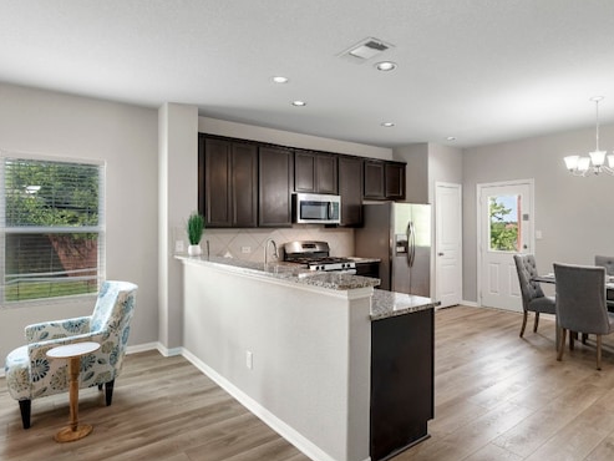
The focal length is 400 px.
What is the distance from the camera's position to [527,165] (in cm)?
584

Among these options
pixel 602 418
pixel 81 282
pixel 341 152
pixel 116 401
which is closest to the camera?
pixel 602 418

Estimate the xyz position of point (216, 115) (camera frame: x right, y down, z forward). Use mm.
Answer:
(-1056, -1358, 4820)

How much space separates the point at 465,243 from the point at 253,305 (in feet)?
15.9

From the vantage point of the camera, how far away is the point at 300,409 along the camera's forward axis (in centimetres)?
251

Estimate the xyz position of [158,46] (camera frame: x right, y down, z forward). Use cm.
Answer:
(-105, -132, 296)

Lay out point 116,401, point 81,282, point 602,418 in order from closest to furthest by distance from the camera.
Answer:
point 602,418
point 116,401
point 81,282

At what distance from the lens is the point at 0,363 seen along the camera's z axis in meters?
3.90

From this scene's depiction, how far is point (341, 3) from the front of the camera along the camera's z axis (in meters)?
2.30

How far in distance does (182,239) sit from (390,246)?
280 centimetres

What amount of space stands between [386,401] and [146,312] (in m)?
3.13

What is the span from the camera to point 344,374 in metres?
2.15

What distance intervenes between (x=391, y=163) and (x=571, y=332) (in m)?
3.49

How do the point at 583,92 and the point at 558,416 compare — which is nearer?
the point at 558,416

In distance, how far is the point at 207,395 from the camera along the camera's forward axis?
3305 millimetres

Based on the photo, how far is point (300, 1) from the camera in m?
2.31

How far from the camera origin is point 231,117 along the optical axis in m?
4.94

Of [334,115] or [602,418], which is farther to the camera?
[334,115]

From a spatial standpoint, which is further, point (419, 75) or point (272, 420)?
point (419, 75)

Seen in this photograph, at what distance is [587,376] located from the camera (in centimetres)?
346

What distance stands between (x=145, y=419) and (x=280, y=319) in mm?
1245

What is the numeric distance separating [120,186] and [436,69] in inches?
132

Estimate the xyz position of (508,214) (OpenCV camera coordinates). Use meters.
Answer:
(3.19, -0.25, 6.13)
